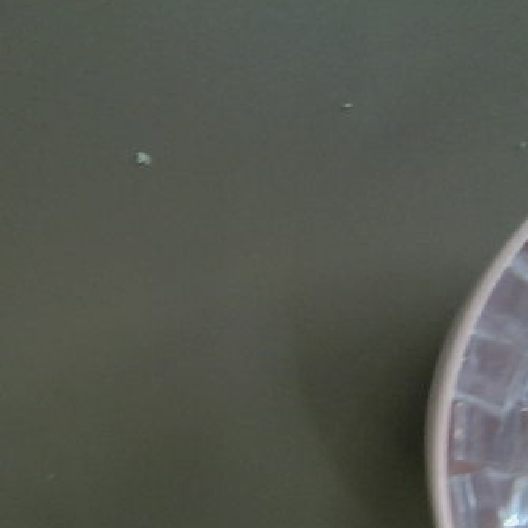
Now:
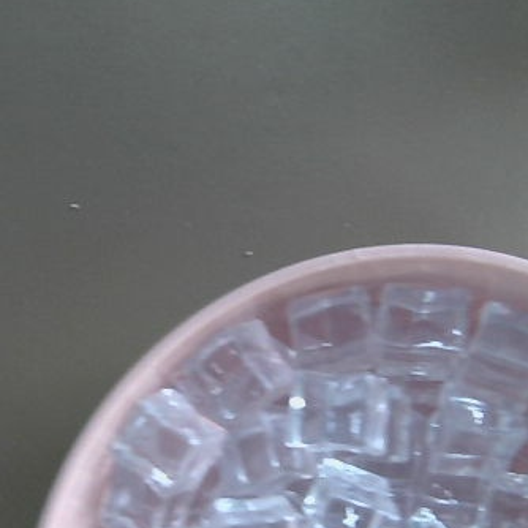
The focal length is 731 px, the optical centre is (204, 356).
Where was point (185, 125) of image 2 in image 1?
[456, 20]
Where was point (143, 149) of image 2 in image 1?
[414, 46]
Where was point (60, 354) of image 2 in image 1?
[338, 254]
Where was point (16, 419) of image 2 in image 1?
[297, 318]
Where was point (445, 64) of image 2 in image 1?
out of view
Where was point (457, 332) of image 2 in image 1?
out of view
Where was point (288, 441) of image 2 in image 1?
out of view
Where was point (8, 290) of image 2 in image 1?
[285, 193]
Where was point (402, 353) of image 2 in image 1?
out of view
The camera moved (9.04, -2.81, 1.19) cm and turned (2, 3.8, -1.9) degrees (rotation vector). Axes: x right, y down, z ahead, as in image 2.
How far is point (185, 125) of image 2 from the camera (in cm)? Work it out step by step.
In image 1: (456, 20)
Lens distortion: small
With the camera's turn undone = (456, 20) rotated by (-2, -3.8, 1.9) degrees = (410, 64)
Disparity in x = 410 - 185 = 225 px
Pixels from centre = 410 - 204 = 206 px
Depth = (focal length × move right - pixels from centre × move ahead) / disparity = (731 × 9.04 - 206 × 1.19) / 225 = (6608.24 - 245.14) / 225 = 6363.1 / 225 = 28.3 cm
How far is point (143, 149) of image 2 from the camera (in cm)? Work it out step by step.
In image 1: (414, 46)
Lens distortion: small
With the camera's turn undone = (414, 46) rotated by (-2, -3.8, 1.9) degrees = (369, 87)
Disparity in x = 369 - 143 = 226 px
Pixels from centre = 369 - 204 = 165 px
Depth = (focal length × move right - pixels from centre × move ahead) / disparity = (731 × 9.04 - 165 × 1.19) / 226 = (6608.24 - 196.35) / 226 = 6411.89 / 226 = 28.4 cm
